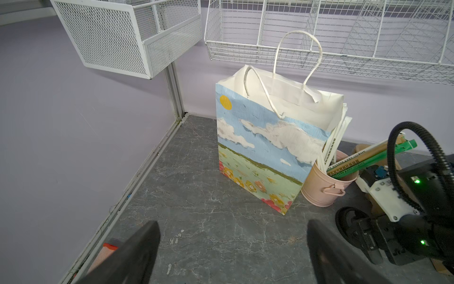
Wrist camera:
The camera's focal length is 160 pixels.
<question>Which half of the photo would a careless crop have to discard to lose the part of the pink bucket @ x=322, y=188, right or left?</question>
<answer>right</answer>
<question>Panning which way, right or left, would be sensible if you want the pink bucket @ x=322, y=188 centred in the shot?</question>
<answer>right</answer>
